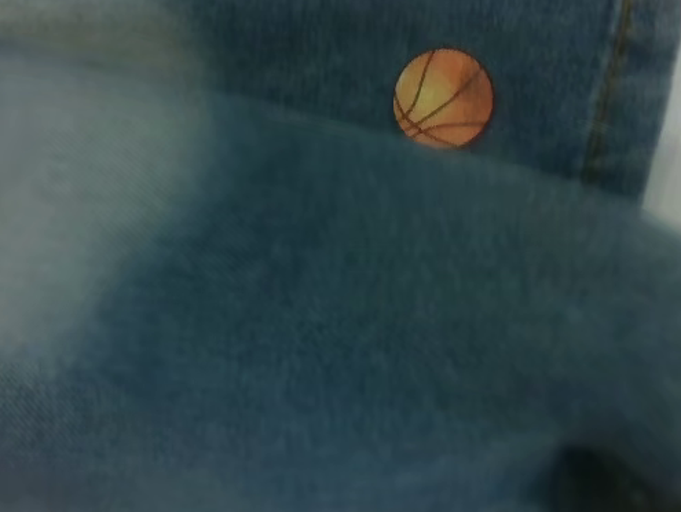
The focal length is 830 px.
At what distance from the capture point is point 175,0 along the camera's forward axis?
0.850ft

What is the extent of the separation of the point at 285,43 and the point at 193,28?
2.9cm

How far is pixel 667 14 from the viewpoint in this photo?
24.7 centimetres

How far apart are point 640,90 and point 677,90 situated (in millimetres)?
11

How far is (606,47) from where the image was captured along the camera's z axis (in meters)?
0.248

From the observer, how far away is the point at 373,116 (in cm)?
25.7

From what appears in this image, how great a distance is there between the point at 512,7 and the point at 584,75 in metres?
0.029

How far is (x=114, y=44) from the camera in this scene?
261mm

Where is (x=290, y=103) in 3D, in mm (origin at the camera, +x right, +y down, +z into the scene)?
(-15, -47, 259)

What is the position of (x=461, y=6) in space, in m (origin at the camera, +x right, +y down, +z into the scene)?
(0.036, -0.075, 0.254)

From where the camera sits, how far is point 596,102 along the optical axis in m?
0.249

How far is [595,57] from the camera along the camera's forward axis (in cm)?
24.9

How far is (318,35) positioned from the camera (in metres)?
0.257

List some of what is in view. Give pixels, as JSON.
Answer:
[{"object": "orange basketball", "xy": [445, 97]}]

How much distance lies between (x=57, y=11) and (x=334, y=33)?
86mm
